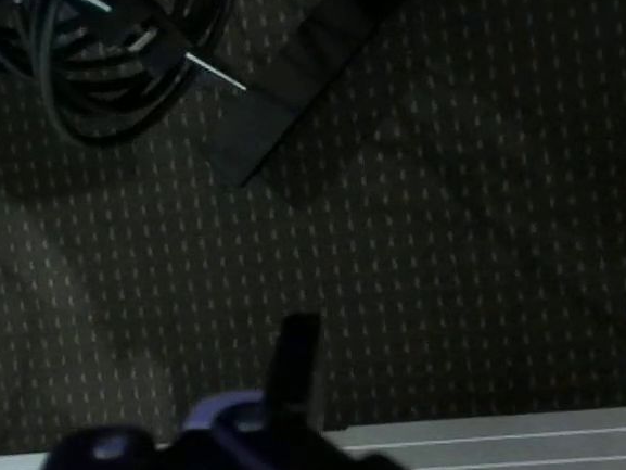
depth from camera for point [295, 129]
No need to be exact. Reply in plain English. It's roughly 1.02m from the lens.
What distance separates point [11, 284] from the camera? No need to be exact. Reply in plain English. Depth: 1.16m.
How far back from the lens is point [524, 372]? No need to be exact. Reply in plain English. Its depth is about 0.97m.
distance from camera to point [263, 32]? No need to be exact. Reply in plain English. Around 1.02m.
Where along the depth axis is point [127, 3], counting from the camera? No need to be exact. Reply in plain English. Roughly 0.32m from the viewpoint.
